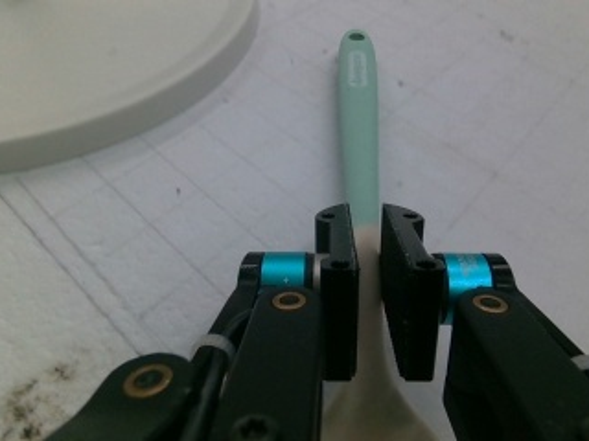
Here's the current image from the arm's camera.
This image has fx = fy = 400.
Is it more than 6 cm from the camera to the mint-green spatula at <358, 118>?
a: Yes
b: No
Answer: a: Yes
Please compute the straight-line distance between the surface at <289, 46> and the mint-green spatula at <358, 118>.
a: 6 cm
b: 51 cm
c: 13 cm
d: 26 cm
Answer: a: 6 cm
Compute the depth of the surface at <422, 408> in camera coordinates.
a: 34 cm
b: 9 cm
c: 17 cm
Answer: b: 9 cm
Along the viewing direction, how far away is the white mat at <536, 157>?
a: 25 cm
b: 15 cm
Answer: b: 15 cm
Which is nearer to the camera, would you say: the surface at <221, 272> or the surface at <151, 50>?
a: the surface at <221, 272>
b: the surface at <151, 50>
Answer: a: the surface at <221, 272>
